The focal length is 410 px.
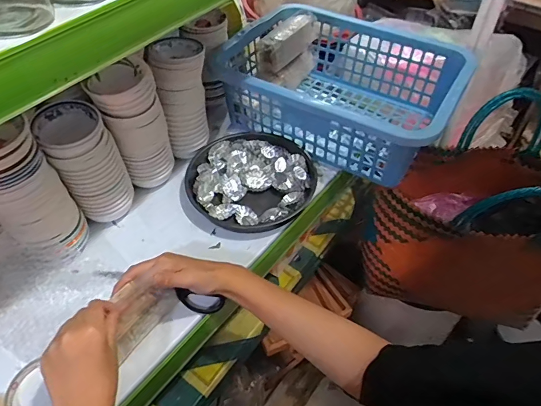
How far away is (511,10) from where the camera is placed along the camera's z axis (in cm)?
160.5

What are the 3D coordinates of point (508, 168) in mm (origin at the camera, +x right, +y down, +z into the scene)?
(465, -67, 794)

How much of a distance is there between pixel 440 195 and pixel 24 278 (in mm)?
775

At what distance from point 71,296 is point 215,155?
32.5cm

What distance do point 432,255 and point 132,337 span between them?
512mm

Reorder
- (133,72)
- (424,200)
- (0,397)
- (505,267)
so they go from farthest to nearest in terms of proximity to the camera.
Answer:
(424,200) → (505,267) → (133,72) → (0,397)

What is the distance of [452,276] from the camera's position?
74.3 cm

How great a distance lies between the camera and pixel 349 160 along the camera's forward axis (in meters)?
0.70

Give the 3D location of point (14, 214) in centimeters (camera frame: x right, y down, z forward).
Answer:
(-32.3, 1.5, 51.1)

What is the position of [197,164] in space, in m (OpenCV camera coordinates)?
(-0.131, -0.068, 0.720)

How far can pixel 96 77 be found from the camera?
559 mm

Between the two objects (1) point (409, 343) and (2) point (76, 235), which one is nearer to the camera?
(2) point (76, 235)

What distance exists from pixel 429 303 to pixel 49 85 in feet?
2.52

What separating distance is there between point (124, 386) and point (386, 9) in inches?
91.80

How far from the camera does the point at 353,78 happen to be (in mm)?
889

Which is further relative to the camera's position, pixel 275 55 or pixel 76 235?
pixel 275 55

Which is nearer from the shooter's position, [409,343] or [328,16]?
[328,16]

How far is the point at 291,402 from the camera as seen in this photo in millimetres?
1172

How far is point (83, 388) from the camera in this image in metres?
0.38

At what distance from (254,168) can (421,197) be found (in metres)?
0.39

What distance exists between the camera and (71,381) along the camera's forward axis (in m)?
0.38

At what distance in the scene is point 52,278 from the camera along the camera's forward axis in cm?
56.5

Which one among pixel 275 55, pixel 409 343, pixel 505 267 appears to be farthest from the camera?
pixel 409 343
